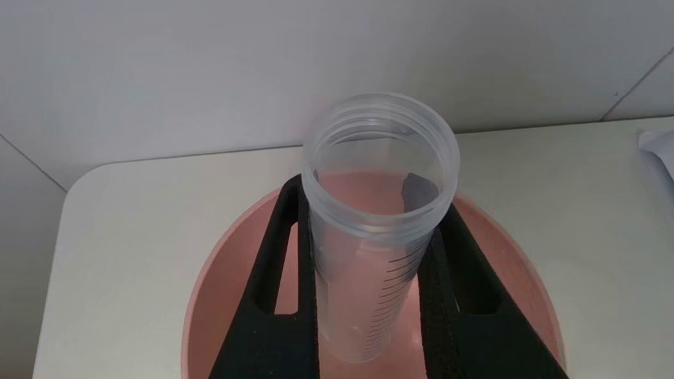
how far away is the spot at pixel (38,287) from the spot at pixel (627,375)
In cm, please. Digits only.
50.5

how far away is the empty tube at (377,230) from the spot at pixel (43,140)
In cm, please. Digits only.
23.8

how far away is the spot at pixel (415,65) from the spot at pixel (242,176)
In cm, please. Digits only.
13.1

